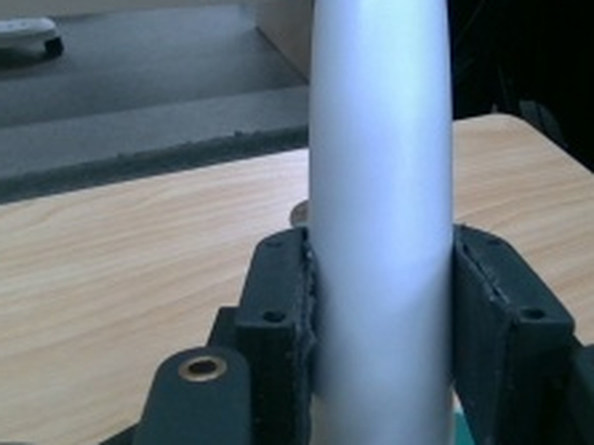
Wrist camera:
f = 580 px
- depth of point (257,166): 44 cm.
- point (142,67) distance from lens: 169 cm.
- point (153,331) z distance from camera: 32 cm.
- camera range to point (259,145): 146 cm.
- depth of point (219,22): 197 cm.
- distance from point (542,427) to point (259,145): 141 cm.
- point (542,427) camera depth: 7 cm.
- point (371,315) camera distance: 9 cm.
